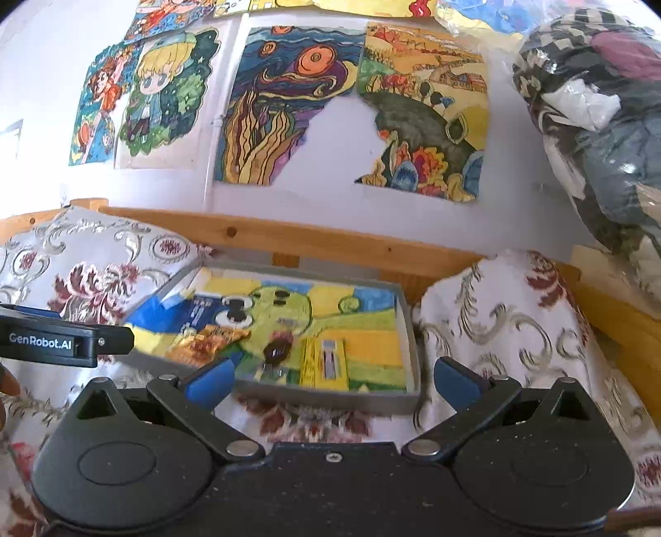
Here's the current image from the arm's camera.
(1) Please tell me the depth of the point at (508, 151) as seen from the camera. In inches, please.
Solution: 20.0 inches
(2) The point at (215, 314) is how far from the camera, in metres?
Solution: 0.425 metres
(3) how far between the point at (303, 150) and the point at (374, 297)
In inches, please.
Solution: 12.2 inches
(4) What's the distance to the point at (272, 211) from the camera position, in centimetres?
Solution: 59.3 centimetres
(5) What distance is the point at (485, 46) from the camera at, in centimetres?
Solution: 44.7 centimetres
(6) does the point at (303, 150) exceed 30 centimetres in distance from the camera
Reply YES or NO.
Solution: YES
